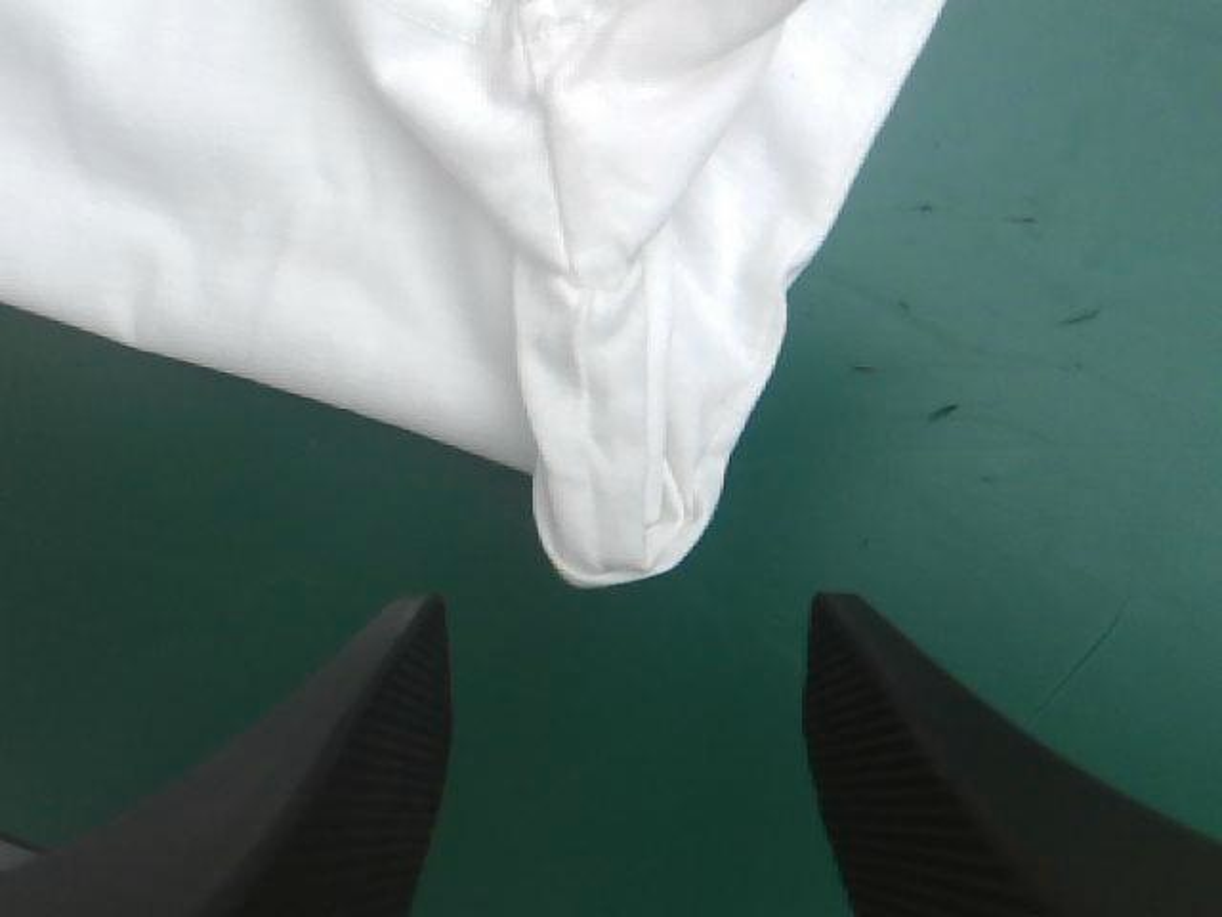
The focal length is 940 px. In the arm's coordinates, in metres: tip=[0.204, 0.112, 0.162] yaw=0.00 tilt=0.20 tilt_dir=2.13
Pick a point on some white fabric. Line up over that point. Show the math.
White fabric: at (510, 230)
Where the gripper would land: (656, 492)
Offset right in the image ≈ -0.032 m
Offset up in the image ≈ 0.055 m
Image right, in the arm's axes = (cos(yaw), sin(yaw)) = (cos(0.00), sin(0.00)) = (1.000, 0.000)
Image up, in the arm's axes = (-sin(yaw), cos(yaw)) = (0.000, 1.000)
Move = offset right × image right + offset up × image up = -0.032 × (1.000, 0.000) + 0.055 × (0.000, 1.000) = (-0.032, 0.055) m
Target = tip + move = (0.204, 0.112) + (-0.032, 0.055) = (0.172, 0.167) m
Distance to move = √((-0.032)² + 0.055²) = 0.064 m
Lined up to begin with (within 0.02 m)? 0.064 ≥ 0.02, so no
